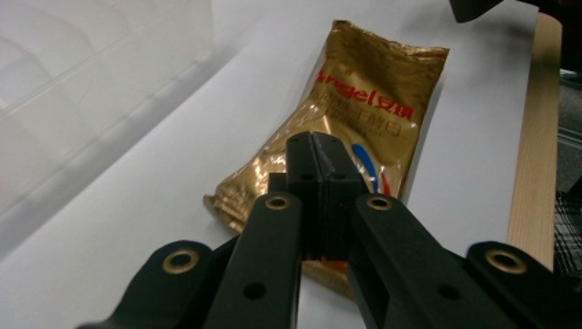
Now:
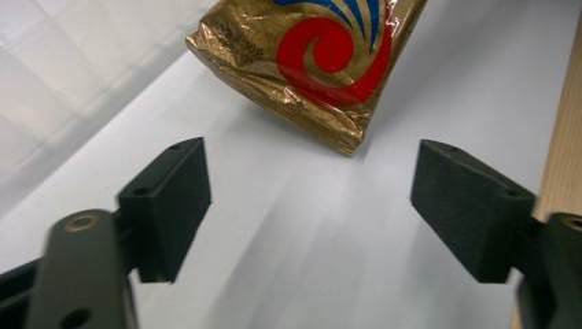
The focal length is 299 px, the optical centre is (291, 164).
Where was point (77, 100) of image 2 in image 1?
[66, 153]
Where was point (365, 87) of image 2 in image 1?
moved
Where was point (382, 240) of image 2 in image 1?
hidden
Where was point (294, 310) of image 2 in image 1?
out of view
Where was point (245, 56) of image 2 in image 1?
moved
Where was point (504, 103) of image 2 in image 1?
[469, 178]
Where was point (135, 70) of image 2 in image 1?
[126, 121]
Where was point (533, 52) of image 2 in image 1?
[490, 131]
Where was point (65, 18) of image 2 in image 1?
[66, 79]
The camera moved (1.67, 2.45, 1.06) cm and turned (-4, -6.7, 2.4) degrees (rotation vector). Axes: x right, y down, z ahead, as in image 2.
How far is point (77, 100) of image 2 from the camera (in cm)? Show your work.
Same point in image 1: (66, 153)
Lens distortion: small
With the camera's turn undone = (66, 153) rotated by (4, 6.7, -2.4) degrees = (115, 142)
Parallax in y = 142 - 100 = 42 px
Pixels from centre = 142 - 164 = -22 px
Depth = (focal length * move down - pixels from centre * move ahead) / parallax = (299 * 2.45 - (-22) * 1.06) / 42 = (732.55 - (-23.32)) / 42 = 755.87 / 42 = 18.0 cm
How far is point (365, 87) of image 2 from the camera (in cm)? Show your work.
Same point in image 1: it moved, so can't triangulate
Depth by eye ~ 13.3 cm
